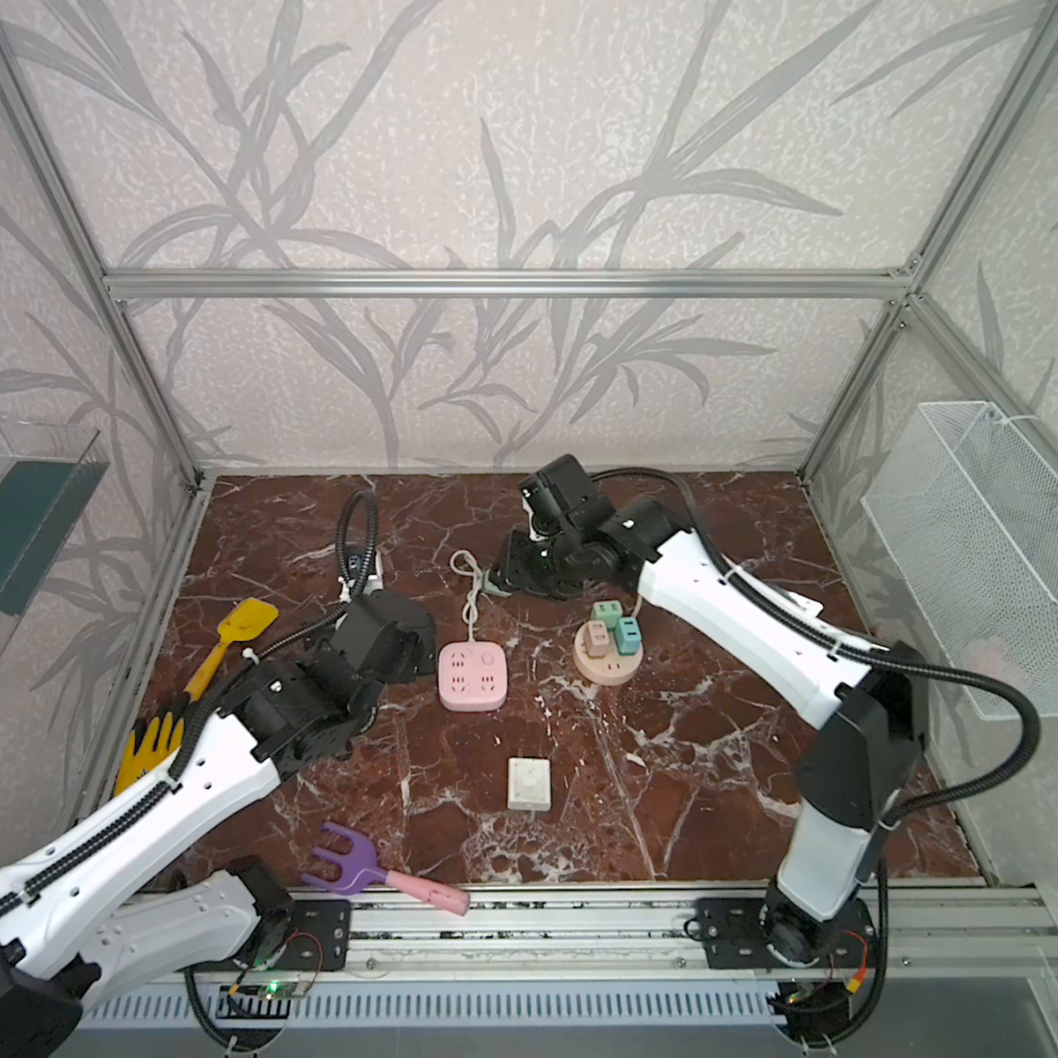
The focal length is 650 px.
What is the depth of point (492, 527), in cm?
117.2
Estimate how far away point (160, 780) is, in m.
0.453
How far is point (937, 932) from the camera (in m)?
0.772
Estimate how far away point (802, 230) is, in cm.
93.5
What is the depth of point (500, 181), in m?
0.881
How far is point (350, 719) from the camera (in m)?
0.525
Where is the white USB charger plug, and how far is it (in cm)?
(528, 782), 84.4 cm
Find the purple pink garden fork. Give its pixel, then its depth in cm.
(360, 874), 78.0 cm
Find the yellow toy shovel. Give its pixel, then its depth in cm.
(239, 623), 101.5 cm
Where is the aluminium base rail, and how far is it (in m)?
(929, 938), 0.767 m
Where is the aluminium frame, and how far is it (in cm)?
(121, 286), 95.7 cm
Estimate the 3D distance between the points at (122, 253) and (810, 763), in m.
1.062
